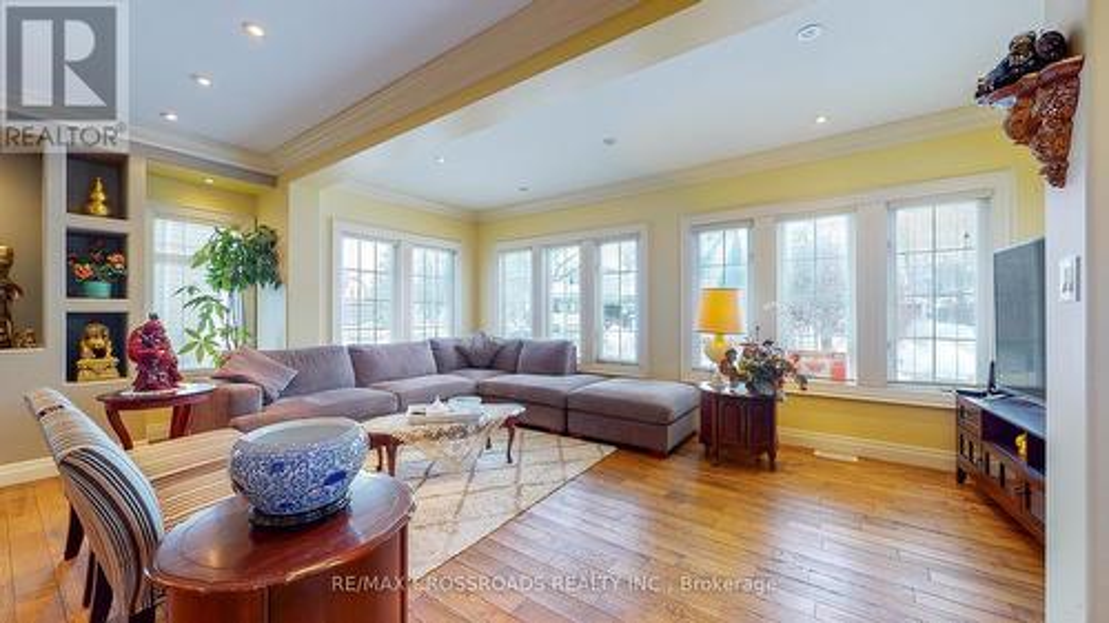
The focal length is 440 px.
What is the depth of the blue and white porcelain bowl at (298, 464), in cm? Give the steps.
Opposite edges: (228, 464), (364, 464)
True span ≈ 31.0 cm
Span in pixels = 364 - 228 = 136 px
Depth = focal length · true span / span in pixels = 440 · 31.0 / 136 = 100.3 cm
